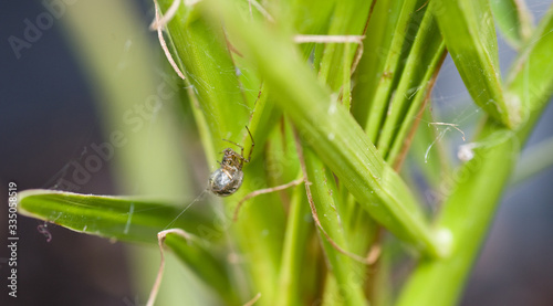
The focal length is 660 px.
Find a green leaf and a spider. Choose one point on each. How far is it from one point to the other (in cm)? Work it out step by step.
Green leaf: at (107, 213), depth ≈ 7.7 cm
Spider: at (229, 170), depth ≈ 7.5 cm
Offset across the image ≈ 1.5 cm
Depth offset = 7.7 - 7.5 = 0.2 cm
Total distance = √(offset across the image² + depth offset²) = √(1.5² + 0.2²) = 1.5 cm
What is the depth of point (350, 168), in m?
0.066
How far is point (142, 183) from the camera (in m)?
0.114
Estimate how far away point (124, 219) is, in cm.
8.0
